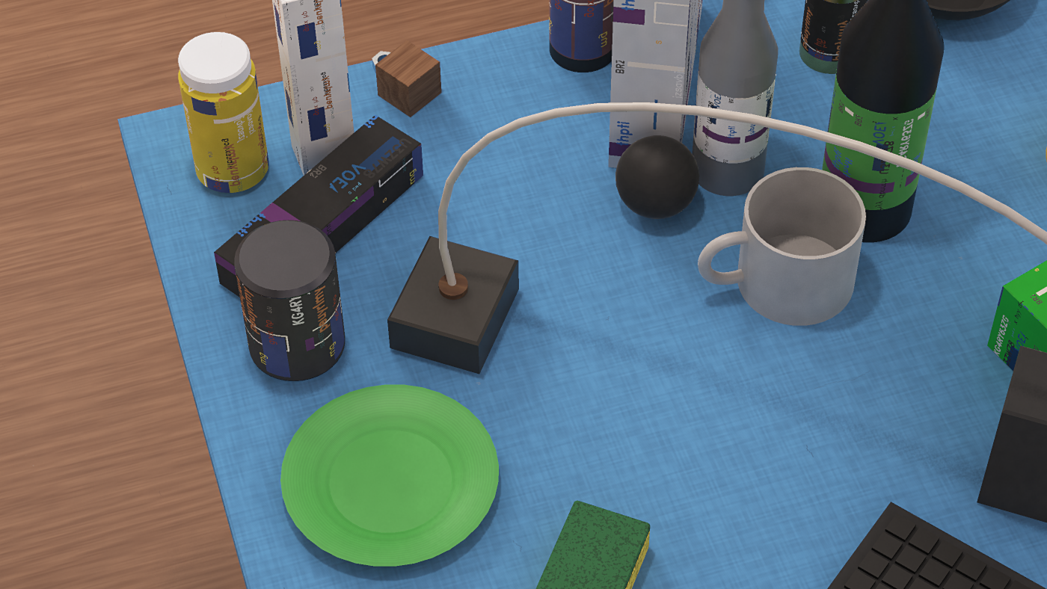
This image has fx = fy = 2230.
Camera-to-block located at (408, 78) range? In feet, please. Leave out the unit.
6.0

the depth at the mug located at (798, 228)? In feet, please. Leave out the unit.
5.8

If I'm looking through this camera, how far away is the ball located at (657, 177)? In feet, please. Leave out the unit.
5.7

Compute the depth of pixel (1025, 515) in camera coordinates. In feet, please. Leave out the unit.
5.3

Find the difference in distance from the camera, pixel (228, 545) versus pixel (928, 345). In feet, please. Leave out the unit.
2.7

